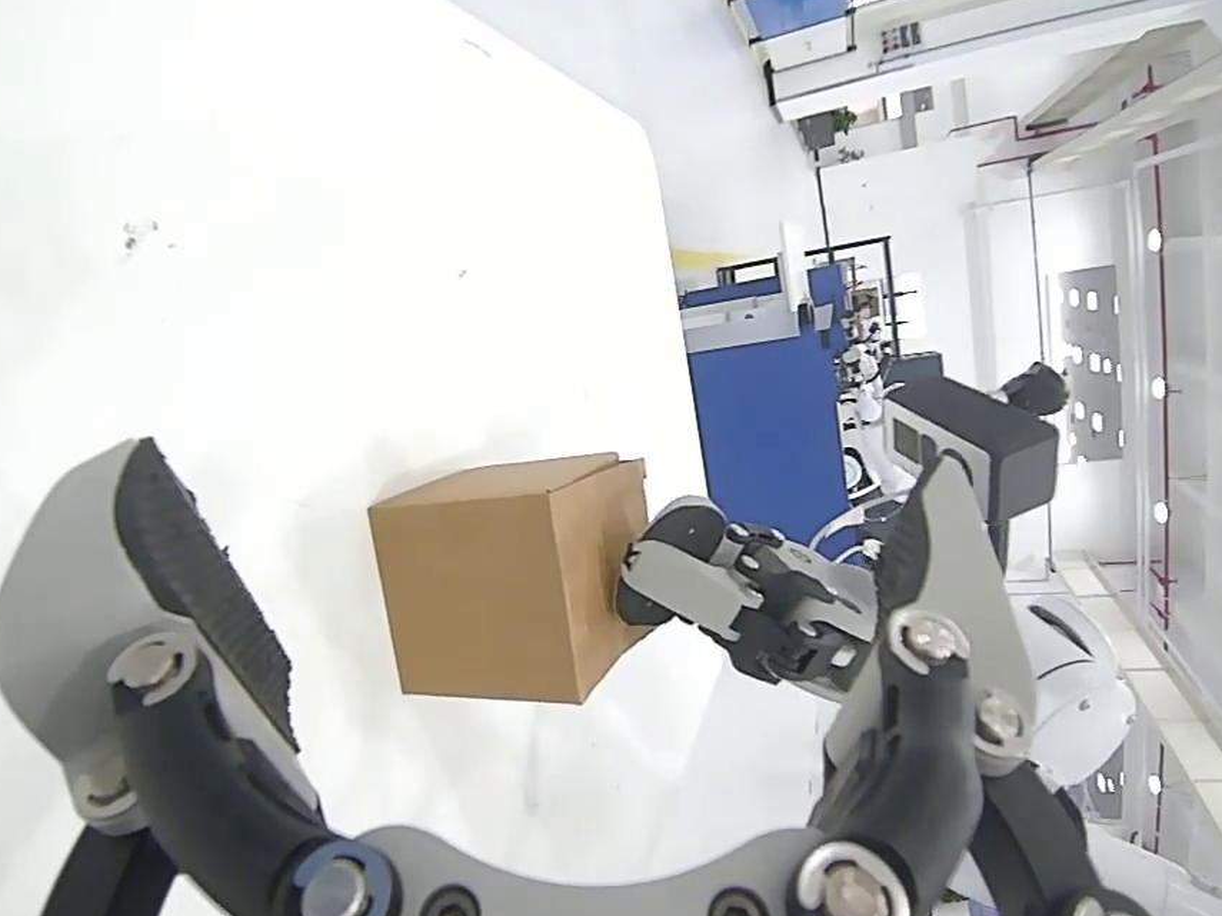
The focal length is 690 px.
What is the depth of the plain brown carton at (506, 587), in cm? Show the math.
True size ≈ 9.4 cm
Edge pixels: (385, 600), (618, 575)
Apparent size = √((618 - 385)² + (600 - 575)²) = 234 px
Distance from the camera = focal length · true size / apparent size = 690 · 9.4 / 234 = 27.7 cm
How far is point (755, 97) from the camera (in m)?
5.65
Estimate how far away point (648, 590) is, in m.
0.27
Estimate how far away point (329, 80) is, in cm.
27.6
